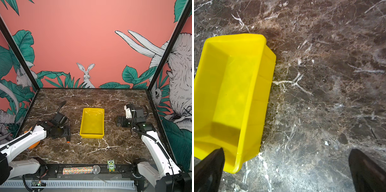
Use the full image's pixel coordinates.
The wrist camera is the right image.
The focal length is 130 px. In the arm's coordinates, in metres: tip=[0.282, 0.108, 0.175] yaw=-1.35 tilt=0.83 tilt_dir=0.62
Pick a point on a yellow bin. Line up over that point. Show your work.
Yellow bin: pixel (228, 88)
Going straight down, the gripper lands at: (317, 134)
Offset right in the picture ≈ -0.226 m
Offset up in the picture ≈ 0.105 m
Picture right, in the arm's axes = (cos(yaw), sin(yaw)) = (cos(-1.35), sin(-1.35)) = (0.219, -0.976)
Picture up, in the arm's axes = (-sin(yaw), cos(yaw)) = (0.976, 0.219)
Move = offset right * picture right + offset up * picture up = -0.226 * (0.219, -0.976) + 0.105 * (0.976, 0.219) = (0.053, 0.244) m
Goal = tip + move = (0.282, 0.108) + (0.053, 0.244) = (0.335, 0.352) m
Length of the move = sqrt(0.053^2 + 0.244^2) = 0.250 m
Lined up to begin with (within 0.02 m)? 0.250 >= 0.02, so no
